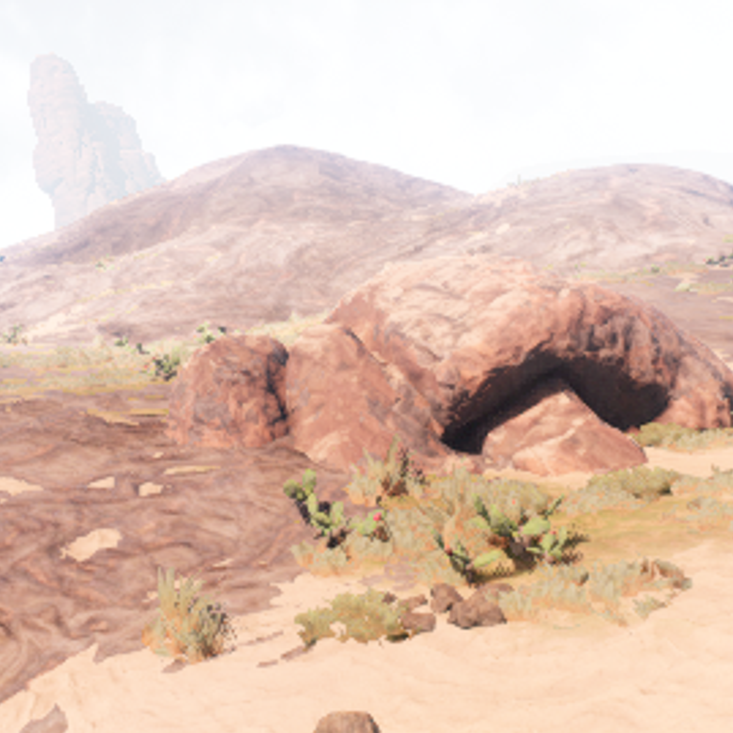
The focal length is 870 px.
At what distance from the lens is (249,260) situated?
3216 cm

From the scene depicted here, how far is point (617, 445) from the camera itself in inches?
313

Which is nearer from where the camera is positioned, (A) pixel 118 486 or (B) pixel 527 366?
(A) pixel 118 486

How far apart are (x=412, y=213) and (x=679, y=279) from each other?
19136mm

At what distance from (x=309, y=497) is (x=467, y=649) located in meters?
2.19

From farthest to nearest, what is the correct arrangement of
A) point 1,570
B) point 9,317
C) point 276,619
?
point 9,317 > point 1,570 > point 276,619

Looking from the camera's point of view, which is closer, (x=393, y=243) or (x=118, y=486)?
(x=118, y=486)

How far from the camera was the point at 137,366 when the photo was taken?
48.0ft

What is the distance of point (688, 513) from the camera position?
6.34 metres

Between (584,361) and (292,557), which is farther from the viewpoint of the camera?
(584,361)

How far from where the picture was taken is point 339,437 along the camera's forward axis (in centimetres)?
814

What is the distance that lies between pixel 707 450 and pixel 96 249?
36.9 meters

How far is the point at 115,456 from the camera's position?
318 inches

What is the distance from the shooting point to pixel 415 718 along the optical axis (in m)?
4.11

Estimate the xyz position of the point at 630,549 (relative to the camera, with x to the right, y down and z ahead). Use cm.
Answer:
(156, 106, 584)

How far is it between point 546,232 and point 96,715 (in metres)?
25.6

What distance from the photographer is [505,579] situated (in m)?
5.57

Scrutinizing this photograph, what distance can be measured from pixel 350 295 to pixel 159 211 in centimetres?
3530

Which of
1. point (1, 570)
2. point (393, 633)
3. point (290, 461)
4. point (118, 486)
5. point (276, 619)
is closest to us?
point (393, 633)

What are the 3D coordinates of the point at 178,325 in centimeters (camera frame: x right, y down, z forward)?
(-587, -131, 2637)

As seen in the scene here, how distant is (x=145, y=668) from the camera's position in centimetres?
507

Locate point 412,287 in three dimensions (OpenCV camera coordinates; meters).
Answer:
(0.46, -0.92, 9.83)

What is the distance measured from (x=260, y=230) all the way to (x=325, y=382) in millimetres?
28935
